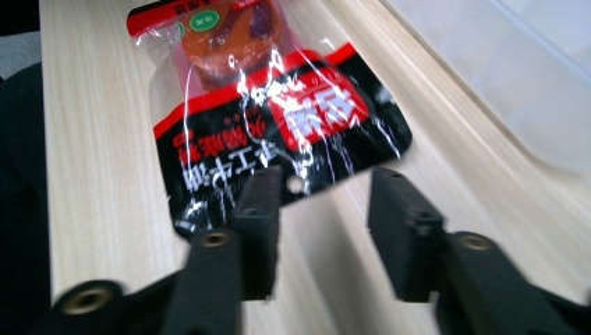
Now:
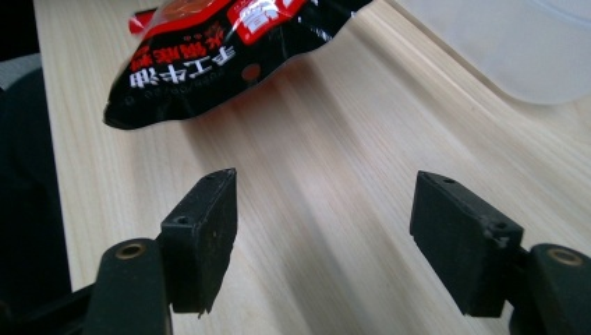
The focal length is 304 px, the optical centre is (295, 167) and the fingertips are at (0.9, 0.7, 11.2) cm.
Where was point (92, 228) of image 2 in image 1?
[81, 255]
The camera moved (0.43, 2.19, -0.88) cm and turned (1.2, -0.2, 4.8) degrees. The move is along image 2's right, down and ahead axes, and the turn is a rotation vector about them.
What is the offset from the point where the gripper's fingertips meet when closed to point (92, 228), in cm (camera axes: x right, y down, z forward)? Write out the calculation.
Match in image 1: (81, 255)
Lens distortion: small
Corrected for the turn = (81, 255) rotated by (-1.2, 0.2, -4.8) degrees = (90, 279)
Disparity in y = 279 - 228 = 51 px
Pixels from centre = 279 - 167 = 112 px
Depth = (focal length * move down - pixels from centre * move ahead) / disparity = (304 * 2.19 - 112 * (-0.88)) / 51 = (665.76 - (-98.56)) / 51 = 764.32 / 51 = 15.0 cm
Right of the camera = (x - centre x) * depth / focal length = (92 - 295) * 15.0 / 304 = -10.0 cm
Down from the camera = (y - centre y) * depth / focal length = (228 - 167) * 15.0 / 304 = 3.0 cm
From the fingertips = (right, down, depth) - fingertips = (-10.0, 3.0, 15.0) - (0.9, 0.7, 11.2) = (-10.9, 2.3, 3.8) cm
Between the fingers? no
